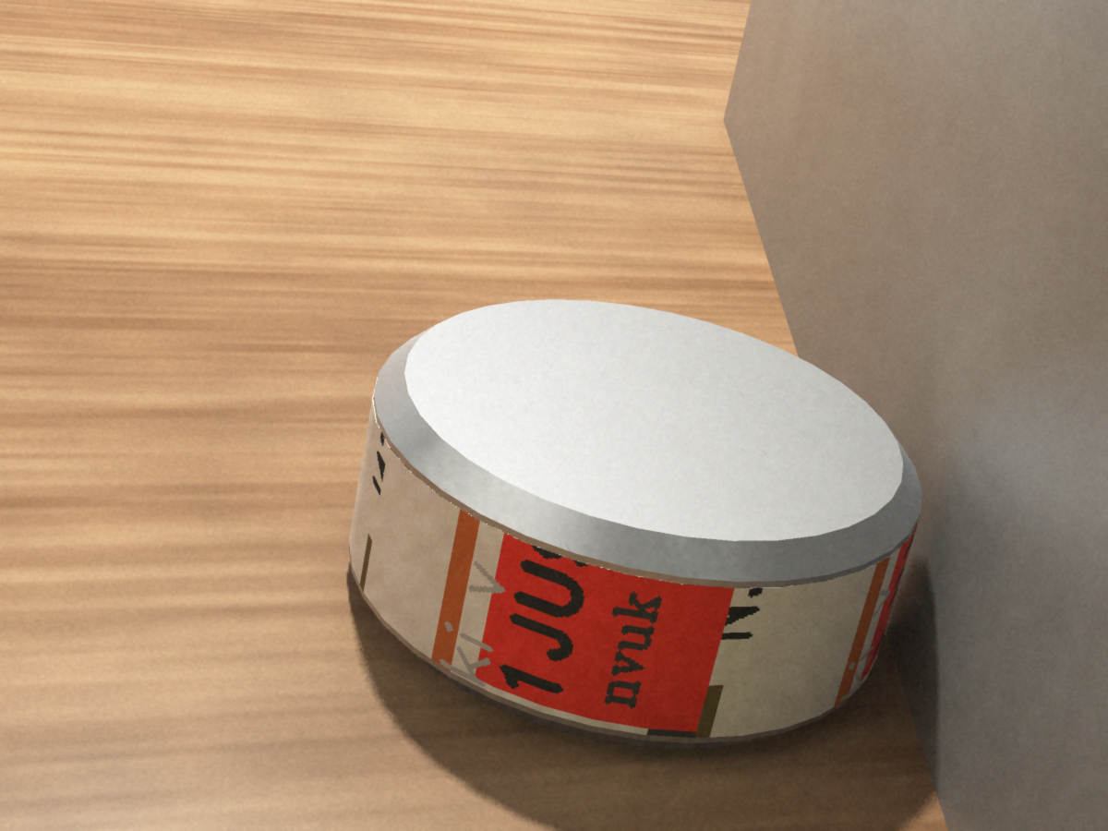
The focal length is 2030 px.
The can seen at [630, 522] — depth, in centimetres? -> Approx. 27.5 cm
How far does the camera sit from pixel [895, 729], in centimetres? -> Approx. 30.6 cm
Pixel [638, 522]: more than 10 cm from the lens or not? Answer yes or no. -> Yes
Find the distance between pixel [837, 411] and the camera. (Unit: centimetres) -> Approx. 32.0 cm
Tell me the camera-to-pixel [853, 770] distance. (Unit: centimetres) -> Approx. 29.5 cm
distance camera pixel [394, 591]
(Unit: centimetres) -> Approx. 29.4 cm
